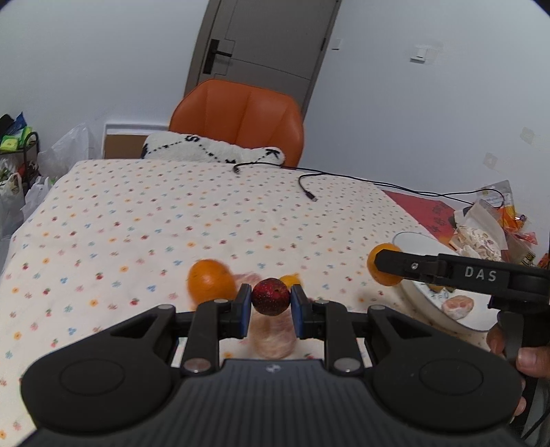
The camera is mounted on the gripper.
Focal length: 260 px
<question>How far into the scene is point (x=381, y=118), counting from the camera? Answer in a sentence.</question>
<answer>It's 115.8cm away.</answer>
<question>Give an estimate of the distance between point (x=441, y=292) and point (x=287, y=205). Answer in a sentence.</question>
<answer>I'd say 28.0cm.</answer>
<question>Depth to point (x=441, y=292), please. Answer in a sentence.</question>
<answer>Its depth is about 30.7cm.</answer>
